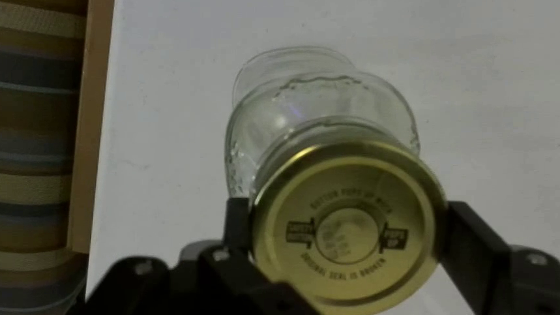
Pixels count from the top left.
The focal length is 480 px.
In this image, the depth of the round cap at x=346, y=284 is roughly 15.7 centimeters.
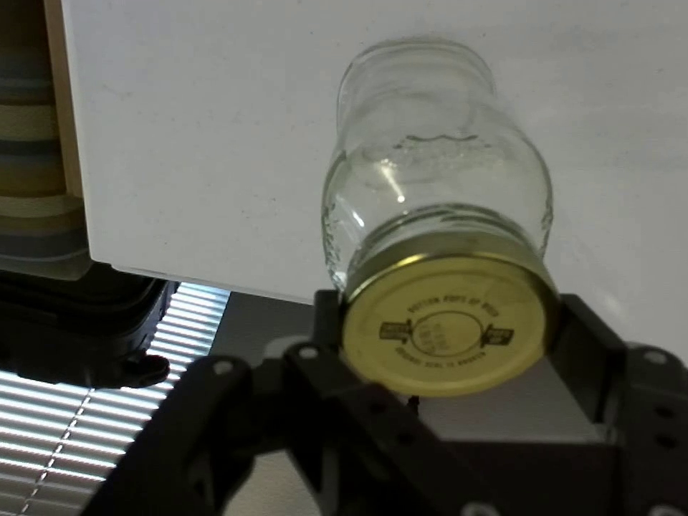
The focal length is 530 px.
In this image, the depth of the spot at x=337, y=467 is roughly 10.0 centimeters.
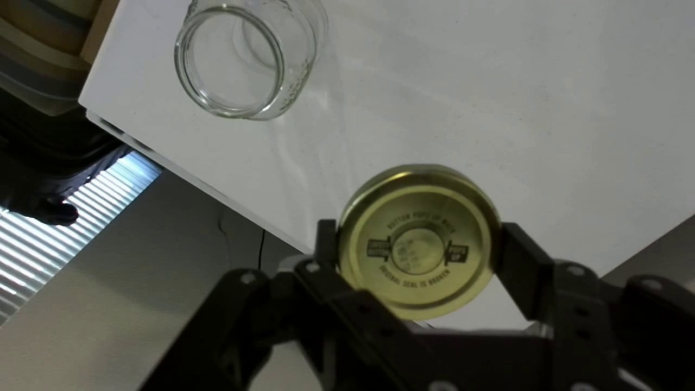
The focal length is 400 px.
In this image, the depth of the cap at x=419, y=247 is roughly 16.3 centimeters.
